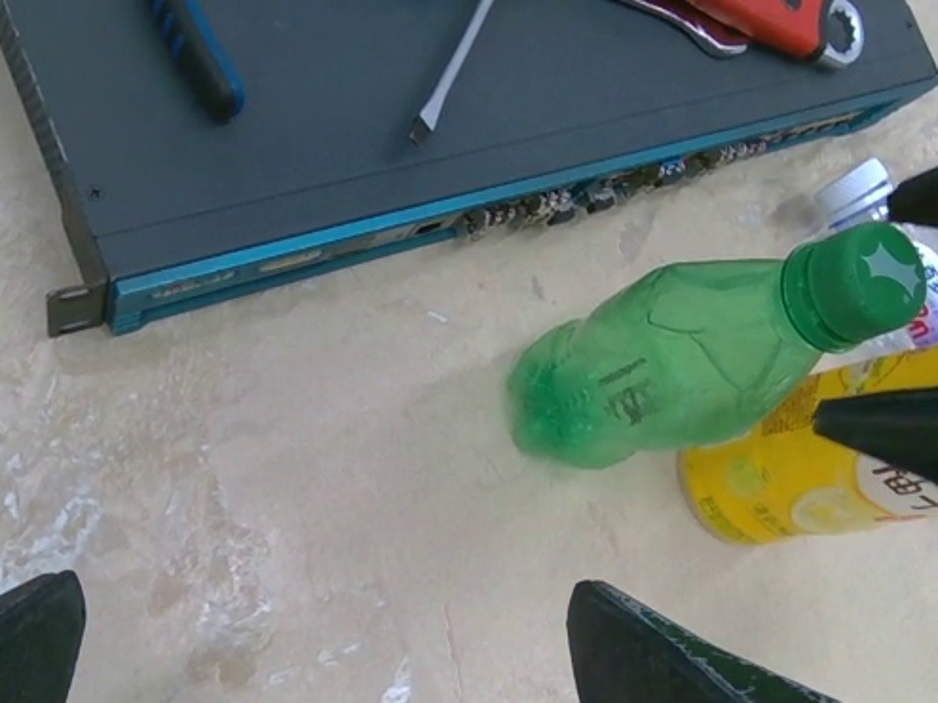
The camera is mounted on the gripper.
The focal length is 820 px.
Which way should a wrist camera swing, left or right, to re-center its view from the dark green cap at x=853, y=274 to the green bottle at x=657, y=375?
left
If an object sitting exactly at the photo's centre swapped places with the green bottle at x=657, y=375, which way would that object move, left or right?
right
